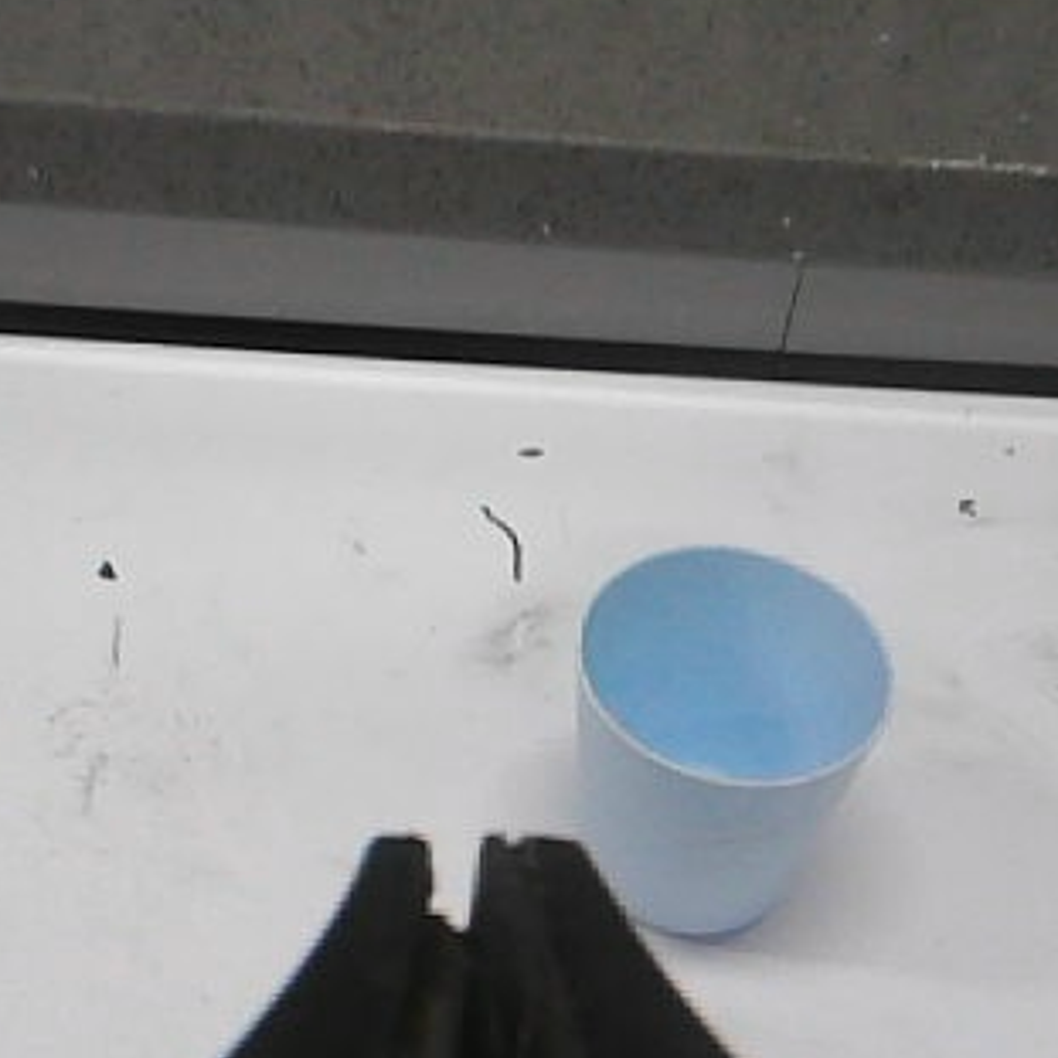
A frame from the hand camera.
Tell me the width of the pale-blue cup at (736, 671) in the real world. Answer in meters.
about 0.072 m
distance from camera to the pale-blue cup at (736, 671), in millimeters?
about 450 mm
